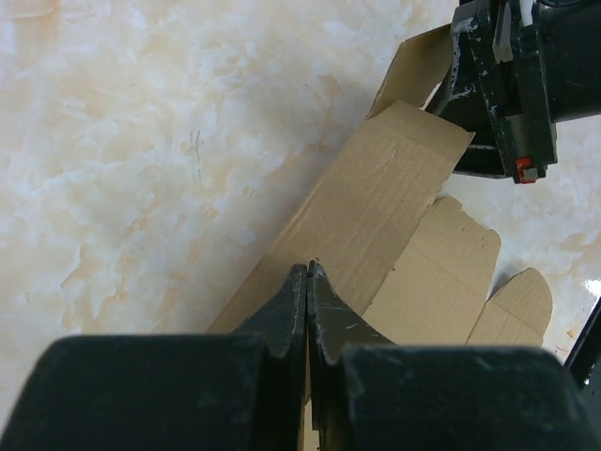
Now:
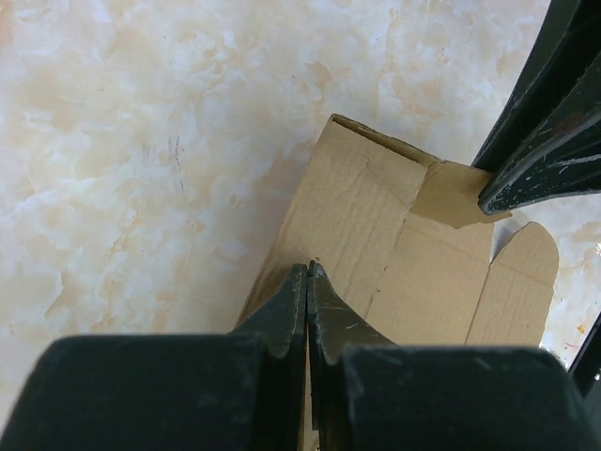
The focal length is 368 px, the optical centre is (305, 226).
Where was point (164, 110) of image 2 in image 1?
[188, 106]
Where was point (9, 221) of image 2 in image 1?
[37, 195]
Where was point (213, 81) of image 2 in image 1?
[234, 84]
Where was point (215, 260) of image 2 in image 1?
[226, 245]
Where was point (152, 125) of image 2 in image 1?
[176, 119]
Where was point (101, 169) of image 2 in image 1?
[126, 154]
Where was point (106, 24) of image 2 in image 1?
[142, 30]
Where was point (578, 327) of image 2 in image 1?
[568, 332]
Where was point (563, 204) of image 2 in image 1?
[551, 215]
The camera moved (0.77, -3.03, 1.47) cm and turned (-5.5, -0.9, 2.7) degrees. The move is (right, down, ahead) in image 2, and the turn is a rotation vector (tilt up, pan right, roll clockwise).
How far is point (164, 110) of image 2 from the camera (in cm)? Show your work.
In image 1: (188, 106)
Lens distortion: small
Without the rotation = (188, 106) rotated by (5.5, 0.9, -2.7) degrees = (184, 72)
Disparity in y = 72 - 110 = -38 px
Pixels from centre = 72 - 226 = -154 px
Depth = (focal length * move down - pixels from centre * move ahead) / disparity = (368 * (-3.03) - (-154) * 1.47) / (-38) = (-1115.04 - (-226.38)) / (-38) = -888.66 / (-38) = 23.4 cm
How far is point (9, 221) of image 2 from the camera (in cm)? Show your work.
In image 1: (37, 195)
Lens distortion: small
Without the rotation = (37, 195) rotated by (5.5, 0.9, -2.7) degrees = (41, 172)
Disparity in y = 172 - 221 = -49 px
Pixels from centre = 172 - 226 = -54 px
Depth = (focal length * move down - pixels from centre * move ahead) / disparity = (368 * (-3.03) - (-54) * 1.47) / (-49) = (-1115.04 - (-79.38)) / (-49) = -1035.66 / (-49) = 21.1 cm
